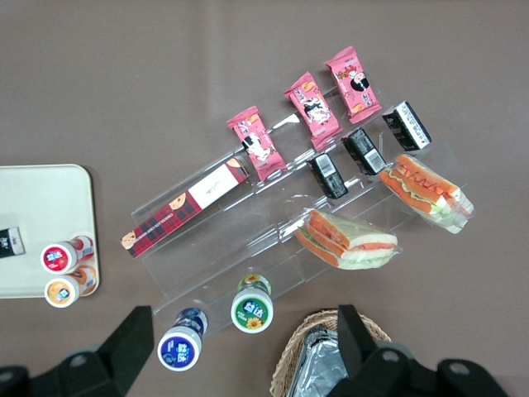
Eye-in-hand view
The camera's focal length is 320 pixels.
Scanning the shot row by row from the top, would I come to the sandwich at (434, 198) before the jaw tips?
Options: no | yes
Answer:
yes
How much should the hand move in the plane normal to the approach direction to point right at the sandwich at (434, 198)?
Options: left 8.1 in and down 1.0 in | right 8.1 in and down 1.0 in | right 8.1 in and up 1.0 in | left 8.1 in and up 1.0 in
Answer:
right 8.1 in and up 1.0 in
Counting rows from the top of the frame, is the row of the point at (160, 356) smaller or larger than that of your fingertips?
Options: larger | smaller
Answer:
larger
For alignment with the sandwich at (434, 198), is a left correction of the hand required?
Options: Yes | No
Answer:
No
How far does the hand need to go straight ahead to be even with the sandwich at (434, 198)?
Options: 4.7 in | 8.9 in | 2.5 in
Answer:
8.9 in
